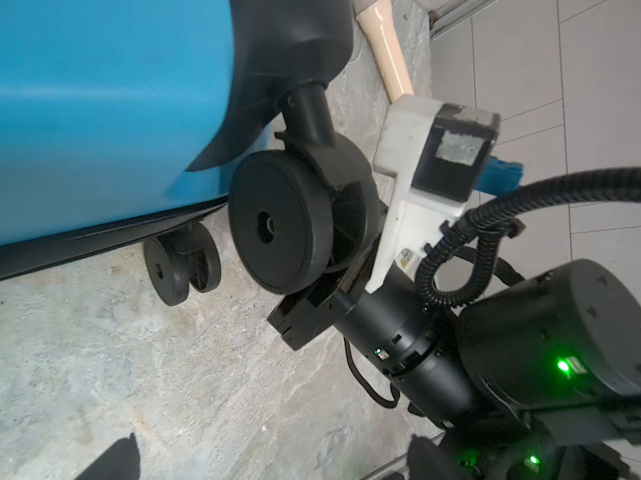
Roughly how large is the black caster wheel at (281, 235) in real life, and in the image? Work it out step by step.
Real size ≈ 5.6 cm
Opposite edges: (274, 151), (287, 293)
Size in pixels = sqrt((287 - 274)^2 + (293 - 151)^2) = 143 px
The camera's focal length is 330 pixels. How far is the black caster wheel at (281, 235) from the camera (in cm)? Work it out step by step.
Distance = focal length * real size / size in pixels = 330 * 5.6 / 143 = 12.9 cm
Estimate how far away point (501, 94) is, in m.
0.588
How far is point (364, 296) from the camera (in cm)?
19.4
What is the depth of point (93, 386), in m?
0.257
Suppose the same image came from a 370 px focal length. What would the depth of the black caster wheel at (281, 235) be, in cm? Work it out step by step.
Distance = focal length * real size / size in pixels = 370 * 5.6 / 143 = 14.5 cm
